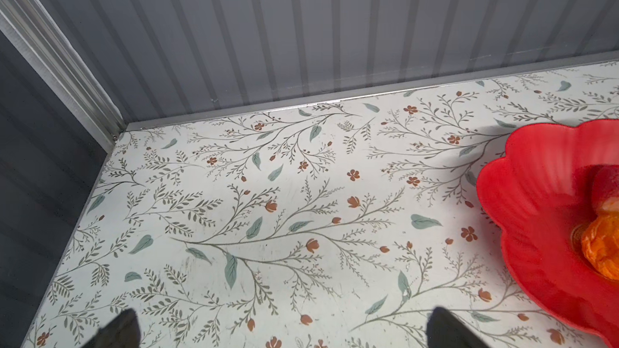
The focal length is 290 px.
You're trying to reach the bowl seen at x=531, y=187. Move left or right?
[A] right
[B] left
A
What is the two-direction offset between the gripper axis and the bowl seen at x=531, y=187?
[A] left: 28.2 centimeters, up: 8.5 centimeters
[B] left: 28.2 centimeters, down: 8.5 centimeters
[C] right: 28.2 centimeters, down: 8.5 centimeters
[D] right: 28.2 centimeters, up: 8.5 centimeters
C
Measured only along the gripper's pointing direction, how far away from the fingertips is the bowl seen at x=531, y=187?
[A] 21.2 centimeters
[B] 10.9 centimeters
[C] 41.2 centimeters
A
